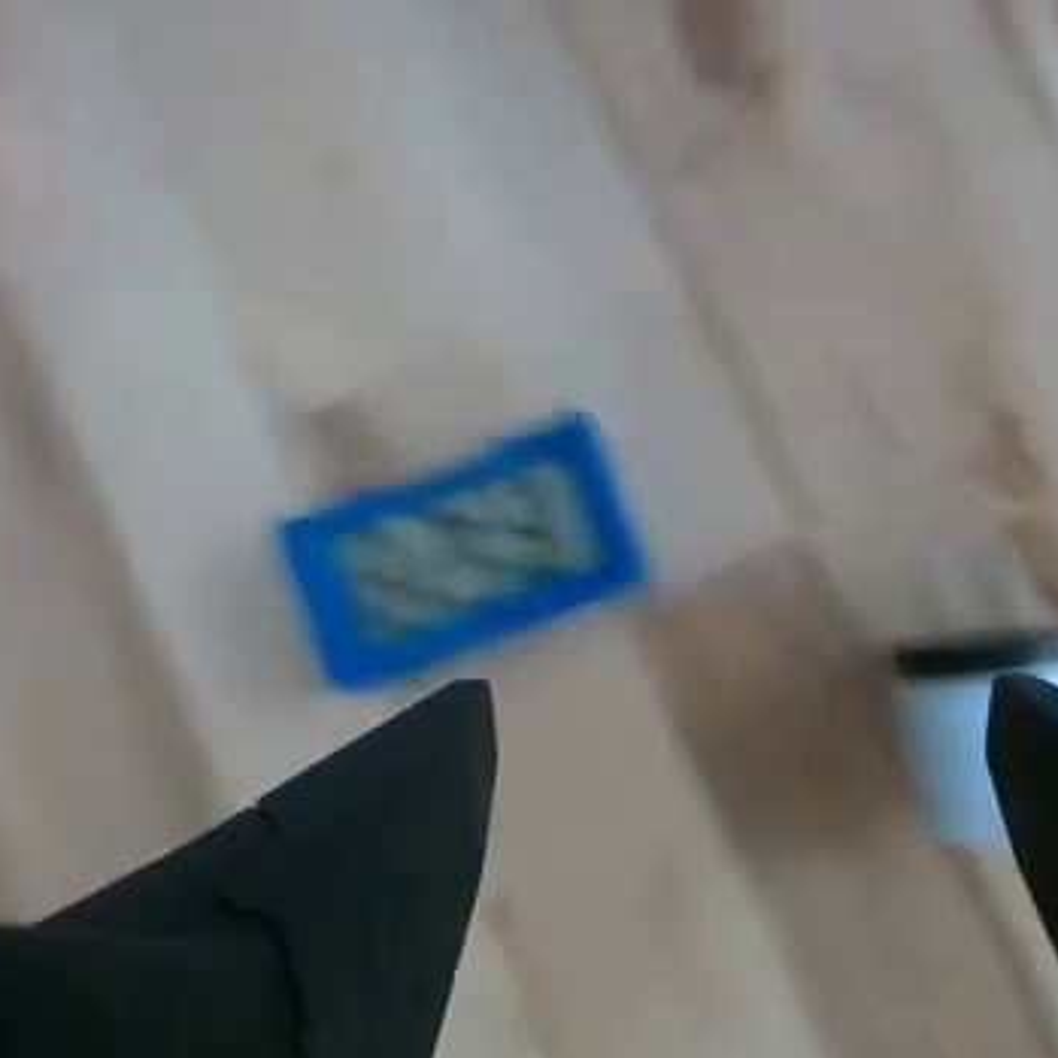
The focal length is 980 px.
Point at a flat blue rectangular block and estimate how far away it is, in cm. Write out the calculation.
Position in the image: (462, 547)
Opposite edges: (303, 614), (621, 495)
Size in the image = √((621 − 303)² + (614 − 495)²) = 340 px
Real size ≈ 6.4 cm
Depth = focal length × real size / size in the image = 980 × 6.4 / 340 = 18.4 cm
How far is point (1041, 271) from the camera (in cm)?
20.2
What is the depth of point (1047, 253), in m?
0.20
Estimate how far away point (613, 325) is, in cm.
20.2
